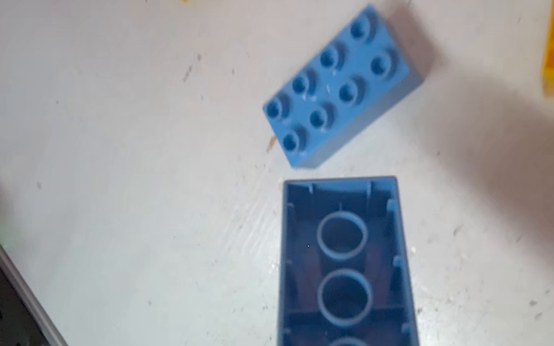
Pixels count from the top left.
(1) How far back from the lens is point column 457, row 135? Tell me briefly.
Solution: Depth: 15.9 centimeters.
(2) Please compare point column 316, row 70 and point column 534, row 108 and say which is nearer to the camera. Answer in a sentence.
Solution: Point column 534, row 108 is closest.
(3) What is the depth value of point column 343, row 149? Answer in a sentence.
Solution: That's 18.9 centimeters.
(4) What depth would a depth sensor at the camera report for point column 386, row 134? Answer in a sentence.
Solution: It's 17.7 centimeters away.
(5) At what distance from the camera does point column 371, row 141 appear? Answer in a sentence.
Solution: It's 18.1 centimeters away.
